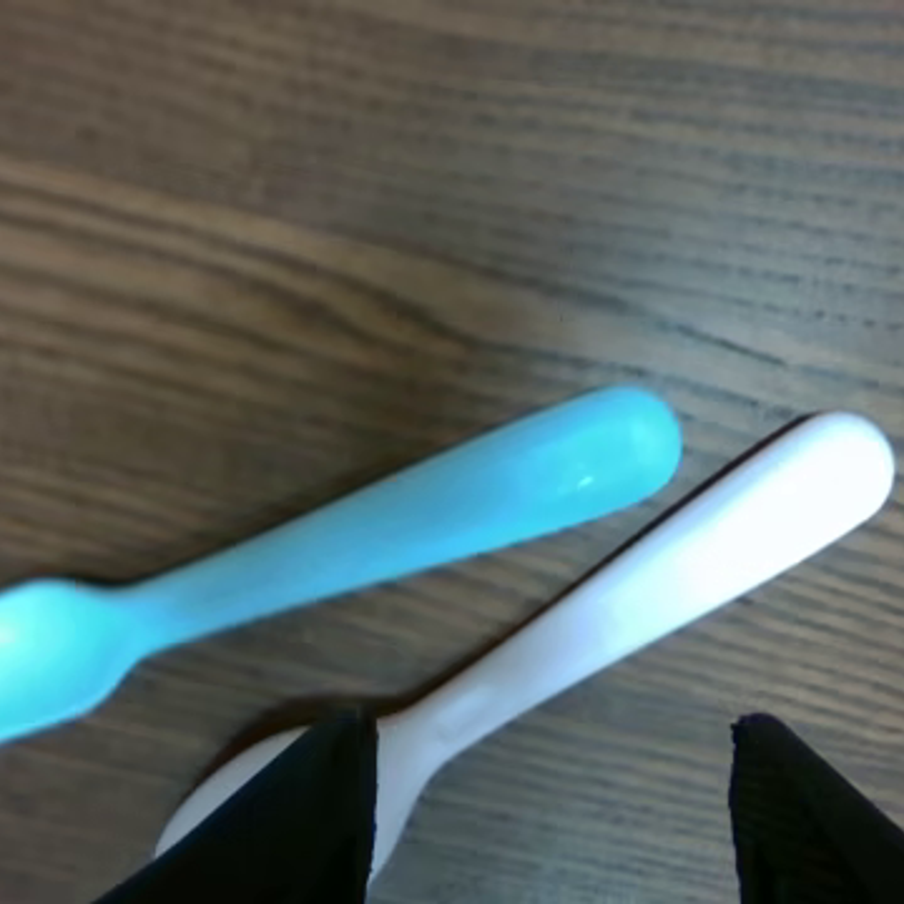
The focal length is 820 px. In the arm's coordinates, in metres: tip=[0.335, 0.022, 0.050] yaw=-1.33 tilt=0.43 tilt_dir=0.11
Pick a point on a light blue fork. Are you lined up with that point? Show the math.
Light blue fork: at (31, 654)
Going straight down, the gripper lands at: (537, 626)
Offset right in the image ≈ -0.090 m
Offset up in the image ≈ -0.005 m
Image right, in the arm's axes = (cos(yaw), sin(yaw)) = (cos(-1.33), sin(-1.33)) = (0.238, -0.971)
Image up, in the arm's axes = (-sin(yaw), cos(yaw)) = (0.971, 0.238)
Move = offset right × image right + offset up × image up = -0.090 × (0.238, -0.971) + (-0.005) × (0.971, 0.238) = (-0.026, 0.086) m
New position = tip + move = (0.335, 0.022) + (-0.026, 0.086) = (0.309, 0.108) m
Length of the move = √((-0.026)² + 0.086²) = 0.090 m
Lined up (within 0.02 m)? 0.090 ≥ 0.02, so no
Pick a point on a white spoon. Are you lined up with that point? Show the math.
White spoon: at (804, 490)
Going straight down, the gripper lands at: (537, 626)
Offset right in the image ≈ 0.048 m
Offset up in the image ≈ 0.025 m
Image right, in the arm's axes = (cos(yaw), sin(yaw)) = (cos(-1.33), sin(-1.33)) = (0.238, -0.971)
Image up, in the arm's axes = (-sin(yaw), cos(yaw)) = (0.971, 0.238)
Move = offset right × image right + offset up × image up = 0.048 × (0.238, -0.971) + 0.025 × (0.971, 0.238) = (0.036, -0.041) m
New position = tip + move = (0.335, 0.022) + (0.036, -0.041) = (0.371, -0.019) m
Length of the move = √(0.036² + (-0.041)²) = 0.055 m
Lined up (within 0.02 m)? 0.055 ≥ 0.02, so no
